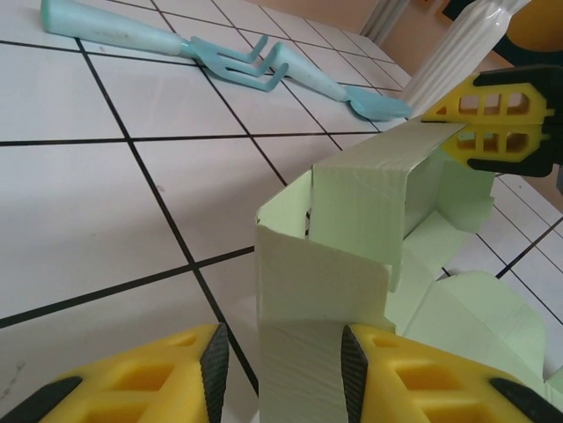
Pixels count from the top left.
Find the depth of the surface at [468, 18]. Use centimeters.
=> 41.8 cm
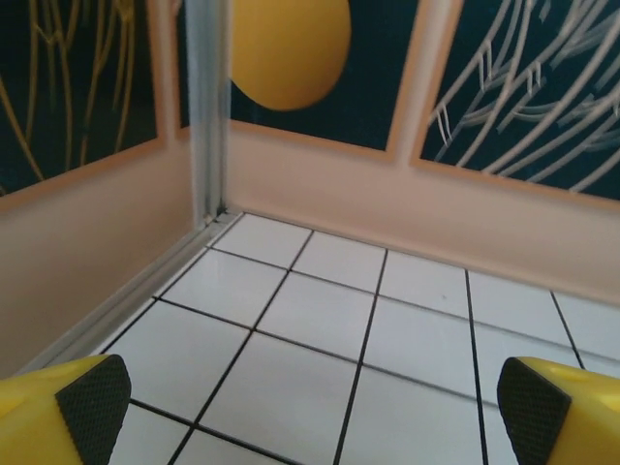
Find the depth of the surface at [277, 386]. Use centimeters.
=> 29.8 cm
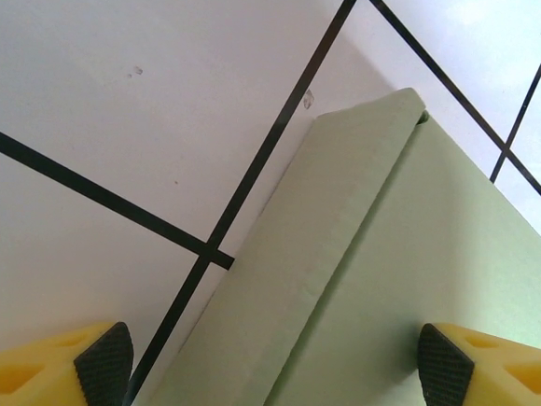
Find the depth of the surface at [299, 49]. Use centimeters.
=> 11.4 cm
